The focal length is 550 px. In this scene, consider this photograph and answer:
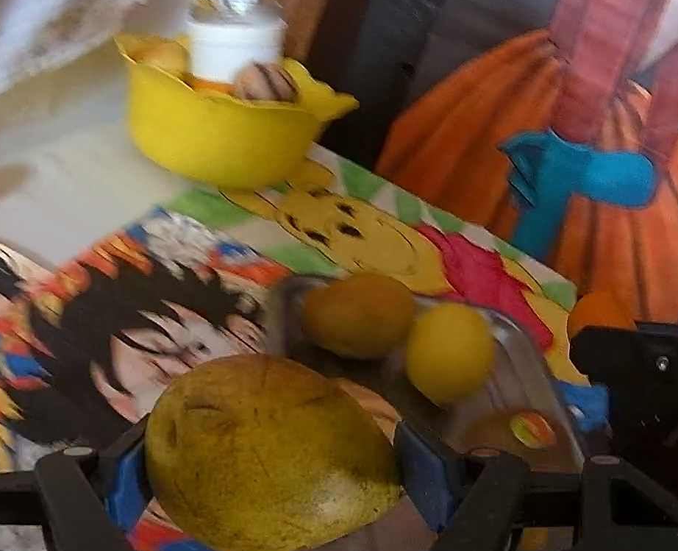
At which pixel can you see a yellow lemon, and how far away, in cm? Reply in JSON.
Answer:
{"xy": [450, 352], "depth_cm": 30.7}

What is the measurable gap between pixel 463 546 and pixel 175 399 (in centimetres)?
6.8

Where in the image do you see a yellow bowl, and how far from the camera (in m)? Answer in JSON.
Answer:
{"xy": [222, 131], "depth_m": 0.408}

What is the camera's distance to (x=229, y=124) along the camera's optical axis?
0.403 metres

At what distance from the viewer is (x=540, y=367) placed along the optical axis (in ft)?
1.213

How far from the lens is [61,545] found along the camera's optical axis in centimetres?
6.1

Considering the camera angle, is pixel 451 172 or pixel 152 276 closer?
pixel 152 276

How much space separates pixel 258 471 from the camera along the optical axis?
0.333 feet

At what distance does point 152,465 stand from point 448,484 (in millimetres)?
61

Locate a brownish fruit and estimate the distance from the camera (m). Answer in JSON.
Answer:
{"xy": [358, 316], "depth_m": 0.316}

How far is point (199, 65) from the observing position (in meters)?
0.421

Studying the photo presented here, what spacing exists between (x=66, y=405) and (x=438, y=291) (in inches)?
12.86

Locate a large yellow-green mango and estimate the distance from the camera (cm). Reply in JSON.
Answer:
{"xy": [270, 458], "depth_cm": 10.3}

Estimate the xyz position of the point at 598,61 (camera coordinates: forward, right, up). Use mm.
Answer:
(692, 385, 312)

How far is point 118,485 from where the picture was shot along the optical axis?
9.4 cm

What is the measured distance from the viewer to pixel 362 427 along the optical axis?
0.117 meters

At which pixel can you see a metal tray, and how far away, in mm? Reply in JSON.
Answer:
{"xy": [534, 355], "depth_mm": 379}

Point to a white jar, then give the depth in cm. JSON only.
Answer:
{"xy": [237, 44], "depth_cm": 40.2}

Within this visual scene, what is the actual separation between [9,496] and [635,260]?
2.994 feet

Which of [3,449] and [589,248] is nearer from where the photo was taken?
[3,449]

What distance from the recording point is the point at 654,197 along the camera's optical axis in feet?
2.472

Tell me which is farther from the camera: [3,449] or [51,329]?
[51,329]

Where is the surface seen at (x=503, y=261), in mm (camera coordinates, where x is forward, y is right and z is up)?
(567, 176, 16)
